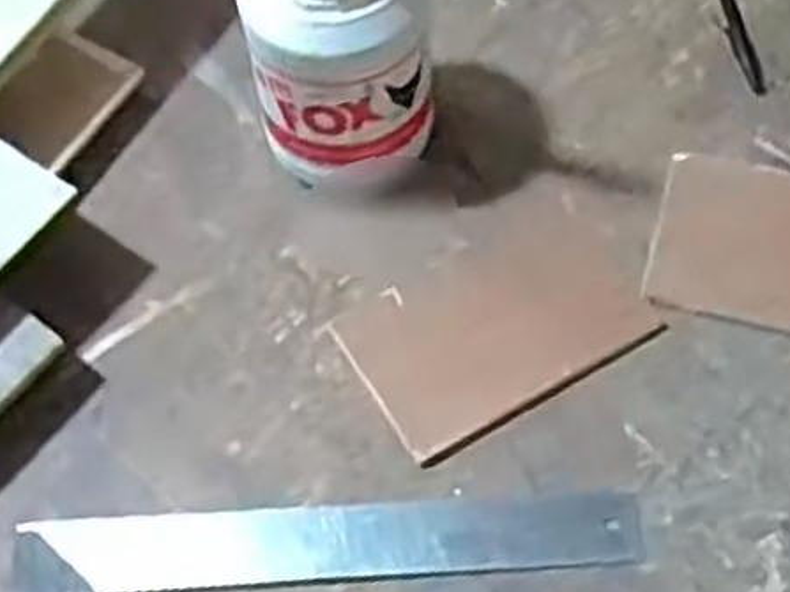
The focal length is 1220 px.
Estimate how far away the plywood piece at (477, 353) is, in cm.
64.8
